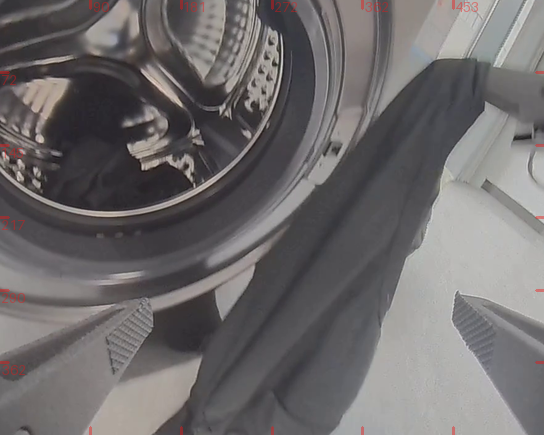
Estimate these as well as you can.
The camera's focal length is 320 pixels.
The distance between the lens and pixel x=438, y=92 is 0.150 m.
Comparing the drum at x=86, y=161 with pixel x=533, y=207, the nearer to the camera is the drum at x=86, y=161.
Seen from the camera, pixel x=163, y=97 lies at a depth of 0.502 m.
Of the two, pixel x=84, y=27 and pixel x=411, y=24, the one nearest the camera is pixel x=411, y=24.
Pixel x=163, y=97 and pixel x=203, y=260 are 0.292 m apart.
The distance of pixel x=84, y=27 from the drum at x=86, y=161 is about 0.185 m.
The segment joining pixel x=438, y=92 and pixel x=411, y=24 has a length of 0.169 m.
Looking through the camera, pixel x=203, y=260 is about 0.388 m away.
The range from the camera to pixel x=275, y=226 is 0.409 m.
